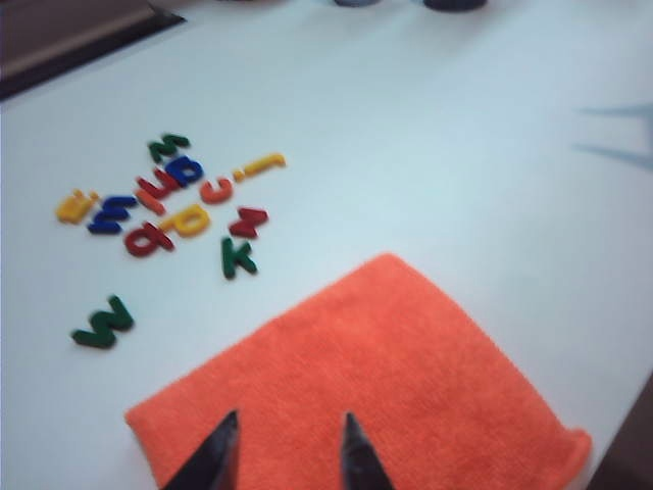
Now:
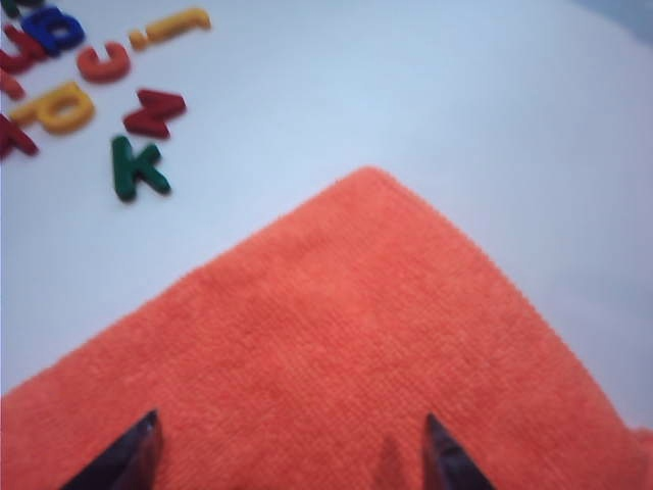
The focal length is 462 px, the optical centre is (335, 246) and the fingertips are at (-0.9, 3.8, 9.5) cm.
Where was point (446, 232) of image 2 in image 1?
[434, 293]
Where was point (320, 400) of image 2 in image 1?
[348, 395]
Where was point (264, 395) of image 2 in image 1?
[314, 393]
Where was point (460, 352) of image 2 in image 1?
[438, 366]
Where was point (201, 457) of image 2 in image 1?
[275, 430]
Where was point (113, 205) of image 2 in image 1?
[220, 281]
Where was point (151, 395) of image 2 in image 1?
[245, 392]
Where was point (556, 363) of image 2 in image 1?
[504, 376]
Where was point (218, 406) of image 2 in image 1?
[285, 400]
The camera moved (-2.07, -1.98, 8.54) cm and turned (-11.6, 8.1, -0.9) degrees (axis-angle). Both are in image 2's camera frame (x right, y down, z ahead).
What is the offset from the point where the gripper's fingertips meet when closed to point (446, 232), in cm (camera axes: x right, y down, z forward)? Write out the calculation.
Match in image 1: (434, 293)
Lens distortion: small
Corrected for the turn = (434, 293) rotated by (11.6, -8.1, 0.9) degrees = (367, 200)
Shift in x = 367 - 446 = -79 px
Pixels from centre = 367 - 335 = 32 px
Depth = (focal length * move right - pixels from centre * move ahead) / shift = (462 * (-2.07) - 32 * 8.54) / (-79) = (-956.34 - 273.28) / (-79) = -1229.62 / (-79) = 15.6 cm
Right of the camera = (x - centre x) * depth / focal length = (446 - 335) * 15.6 / 462 = 3.7 cm
Down from the camera = (y - centre y) * depth / focal length = (232 - 246) * 15.6 / 462 = -0.5 cm
Offset = (right, down, depth) - fingertips = (3.7, -0.5, 15.6) - (-0.9, 3.8, 9.5) = (4.6, -4.3, 6.1) cm
Between the fingers? no
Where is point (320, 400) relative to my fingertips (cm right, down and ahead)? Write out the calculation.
Match in image 1: (348, 395)
Lens distortion: small
Corrected for the turn = (348, 395) rotated by (11.6, -8.1, 0.9) degrees = (282, 297)
Shift in y = 297 - 400 = -103 px
Pixels from centre = 297 - 246 = 51 px
Depth = (focal length * move down - pixels from centre * move ahead) / shift = (462 * (-1.98) - 51 * 8.54) / (-103) = (-914.76 - 435.54) / (-103) = -1350.3 / (-103) = 13.1 cm
Right of the camera = (x - centre x) * depth / focal length = (320 - 335) * 13.1 / 462 = -0.4 cm
Down from the camera = (y - centre y) * depth / focal length = (400 - 246) * 13.1 / 462 = 4.4 cm
Offset = (right, down, depth) - fingertips = (-0.4, 4.4, 13.1) - (-0.9, 3.8, 9.5) = (0.5, 0.6, 3.6) cm
Between the fingers? no
